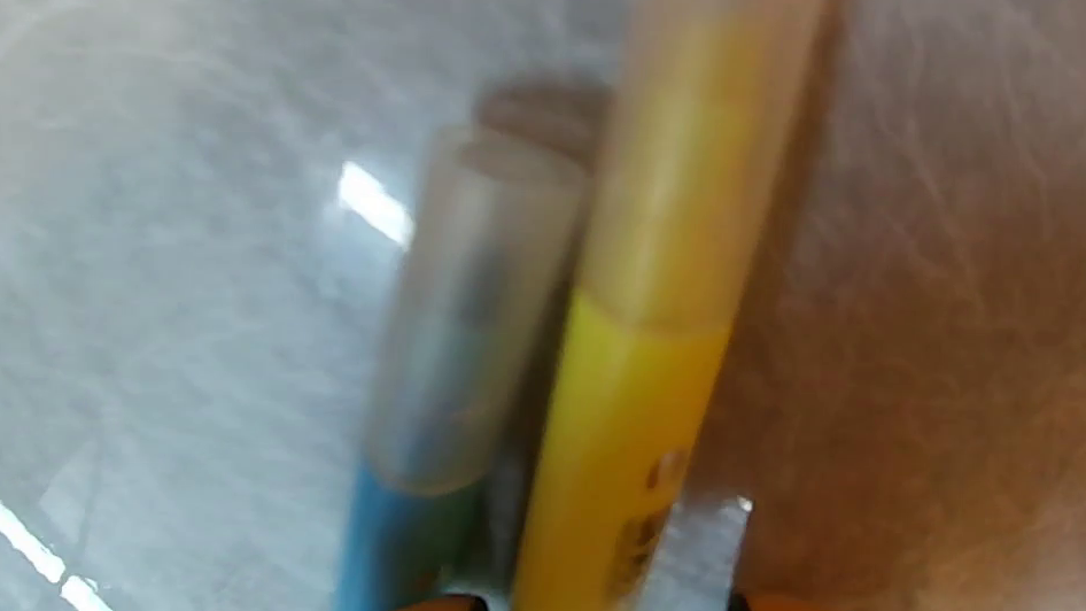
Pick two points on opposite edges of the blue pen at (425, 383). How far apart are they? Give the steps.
Actual size ≈ 1.5 cm
Edge pixels: (379, 371), (511, 406)
Size in the image = √((511 - 379)² + (406 - 371)²) = 137 px
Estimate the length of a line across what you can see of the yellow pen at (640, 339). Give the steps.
Actual size ≈ 1.5 cm
Edge pixels: (567, 320), (720, 361)
Size in the image = √((720 - 567)² + (361 - 320)²) = 158 px
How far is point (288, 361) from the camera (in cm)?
9.1
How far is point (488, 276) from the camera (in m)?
0.076
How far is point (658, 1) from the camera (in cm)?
6.6
